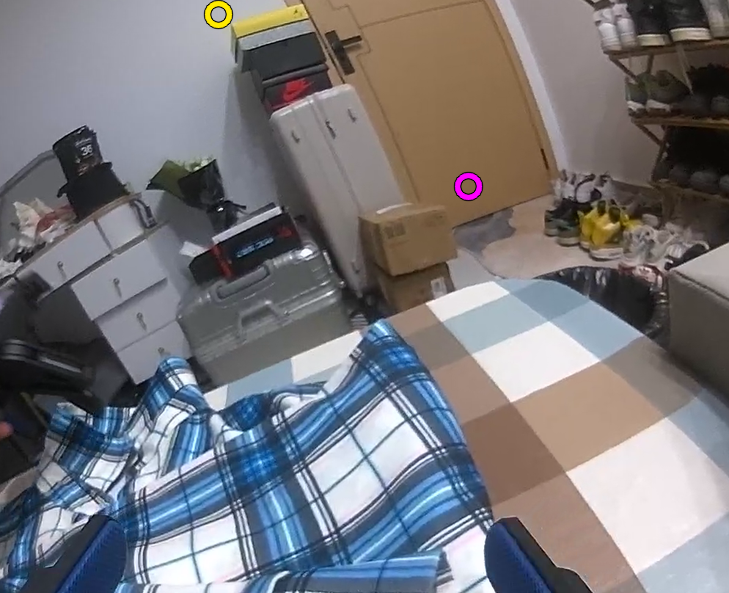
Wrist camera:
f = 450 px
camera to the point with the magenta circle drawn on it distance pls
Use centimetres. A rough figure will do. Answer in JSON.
{"answer_cm": 199}
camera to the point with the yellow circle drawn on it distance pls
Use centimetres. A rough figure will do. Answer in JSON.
{"answer_cm": 157}
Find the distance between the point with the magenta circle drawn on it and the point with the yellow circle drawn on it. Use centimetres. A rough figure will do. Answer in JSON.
{"answer_cm": 132}
